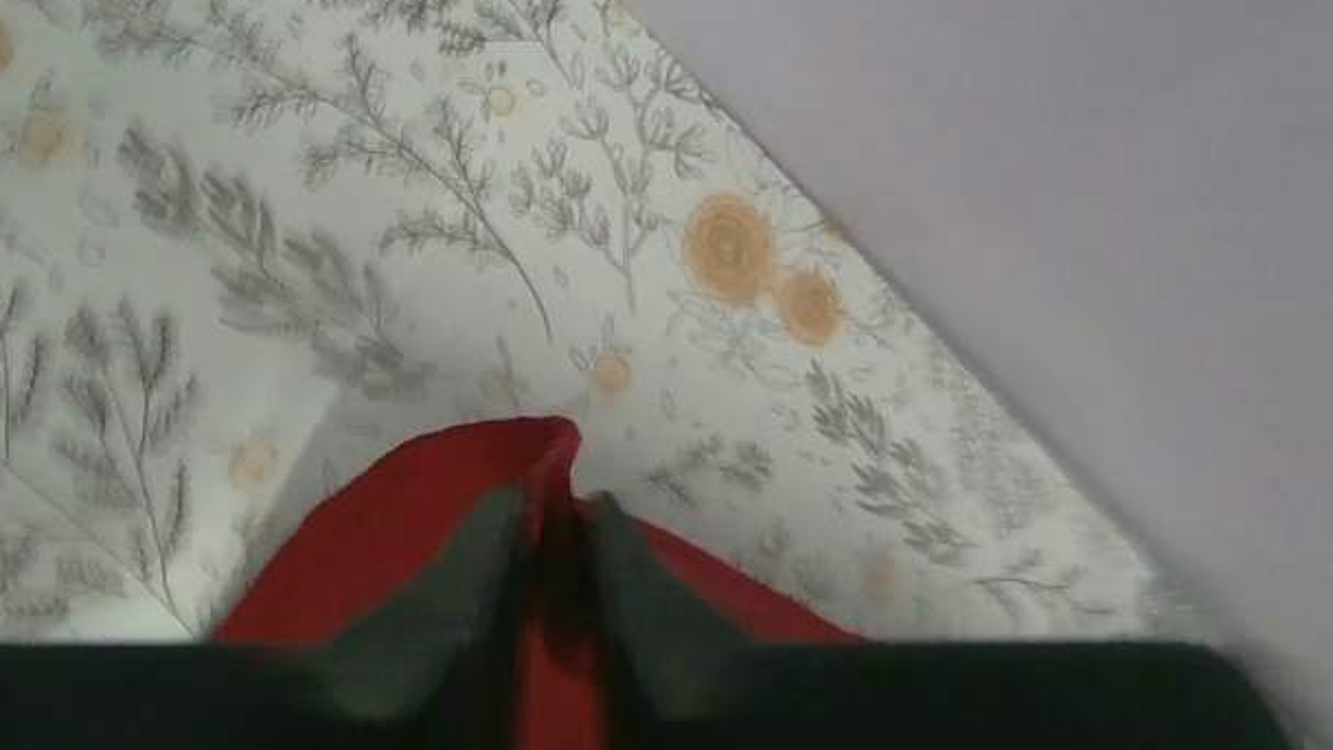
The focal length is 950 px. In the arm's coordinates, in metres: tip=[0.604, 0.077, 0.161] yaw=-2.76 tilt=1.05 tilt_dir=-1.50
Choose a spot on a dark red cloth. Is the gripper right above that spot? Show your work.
Dark red cloth: at (371, 536)
Where the gripper would land: (336, 489)
Gap right in the picture ≈ 0.008 m
Gap up in the picture ≈ -0.013 m
Picture right, in the arm's axes = (cos(yaw), sin(yaw)) = (cos(-2.76), sin(-2.76)) = (-0.928, -0.372)
Picture up, in the arm's axes = (-sin(yaw), cos(yaw)) = (0.372, -0.928)
Move = gap right × picture right + gap up × picture up = 0.008 × (-0.928, -0.372) + (-0.013) × (0.372, -0.928) = (-0.012, 0.009) m
New position = tip + move = (0.604, 0.077) + (-0.012, 0.009) = (0.592, 0.086) m
Distance to move = √((-0.012)² + 0.009²) = 0.015 m
Lined up (within 0.02 m)? 0.015 < 0.02, so yes
